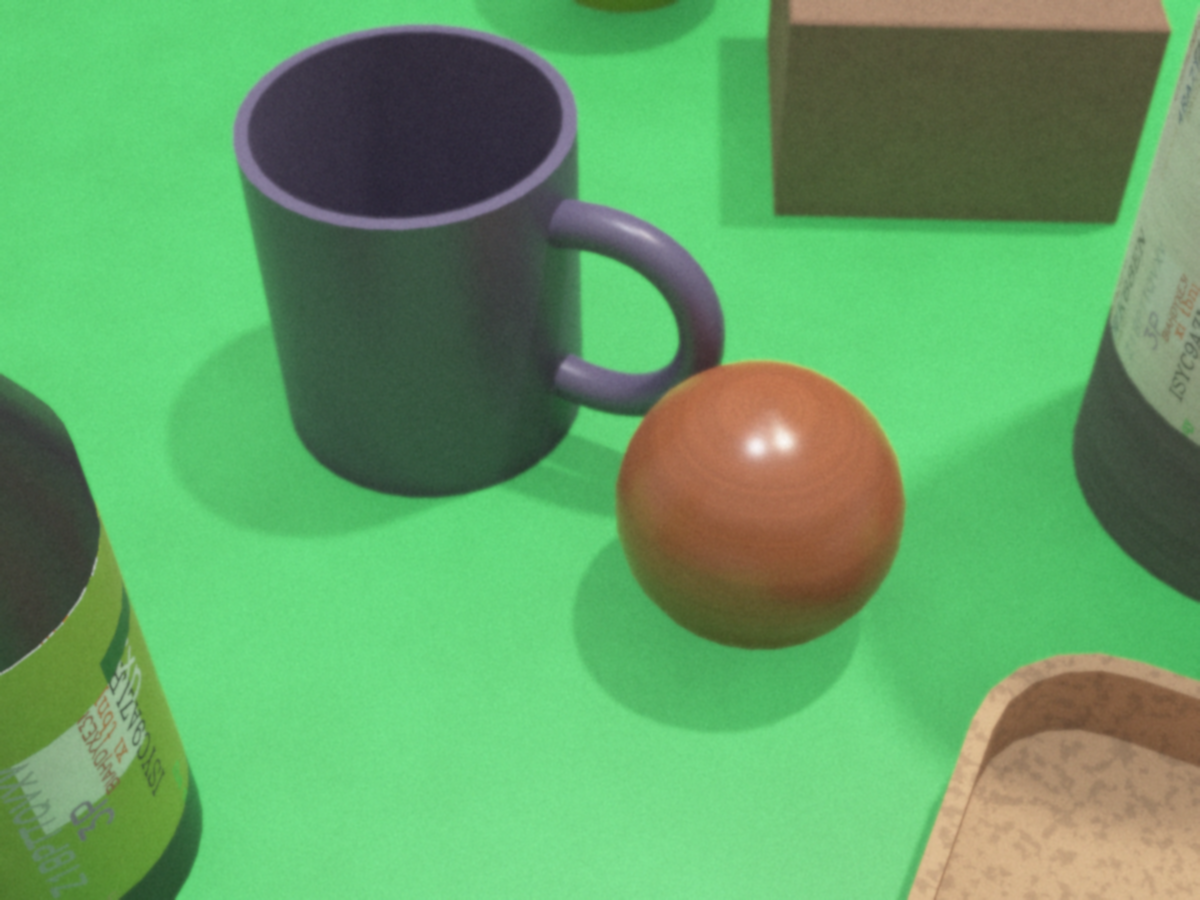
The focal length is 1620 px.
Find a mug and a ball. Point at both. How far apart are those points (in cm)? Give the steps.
Mug: pixel (451, 297), depth ≈ 31.7 cm
Ball: pixel (760, 505), depth ≈ 29.1 cm
Offset across the image ≈ 7.0 cm
Depth offset = 31.7 - 29.1 = 2.6 cm
Straight-line distance = √(offset across the image² + depth offset²) = √(7.0² + 2.6²) = 7.5 cm
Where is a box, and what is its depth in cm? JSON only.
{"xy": [960, 107], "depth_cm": 39.6}
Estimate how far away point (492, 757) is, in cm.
31.4
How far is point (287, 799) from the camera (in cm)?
30.8
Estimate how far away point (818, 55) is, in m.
0.387
